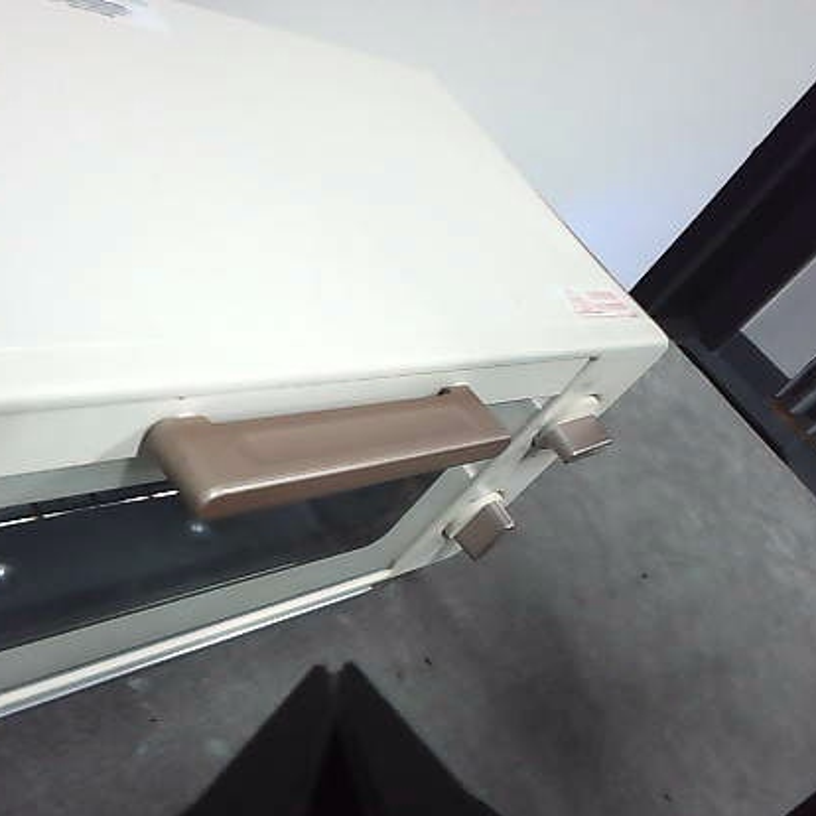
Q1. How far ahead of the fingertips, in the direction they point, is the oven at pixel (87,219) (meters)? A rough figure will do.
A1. 0.15 m

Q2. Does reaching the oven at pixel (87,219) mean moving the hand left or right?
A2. left

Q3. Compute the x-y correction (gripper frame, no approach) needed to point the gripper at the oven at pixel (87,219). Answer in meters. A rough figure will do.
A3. left by 0.07 m, then up by 0.05 m

